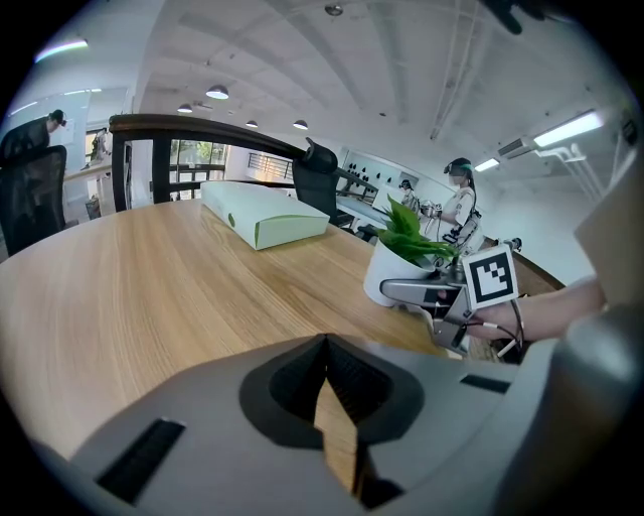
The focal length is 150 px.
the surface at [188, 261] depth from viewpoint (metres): 0.19
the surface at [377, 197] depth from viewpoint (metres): 1.39
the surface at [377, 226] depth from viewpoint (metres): 1.11
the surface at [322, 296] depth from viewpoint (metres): 0.23
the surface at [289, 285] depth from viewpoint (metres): 0.22
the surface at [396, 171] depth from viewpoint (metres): 4.75
